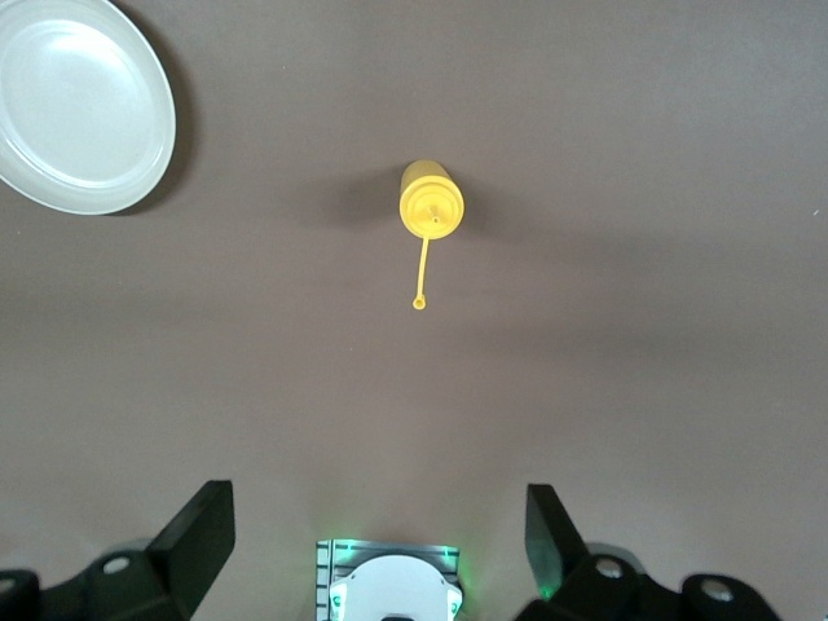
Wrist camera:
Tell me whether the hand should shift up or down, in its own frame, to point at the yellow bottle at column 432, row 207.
up

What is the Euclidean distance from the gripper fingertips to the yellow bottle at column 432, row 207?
24.1 centimeters

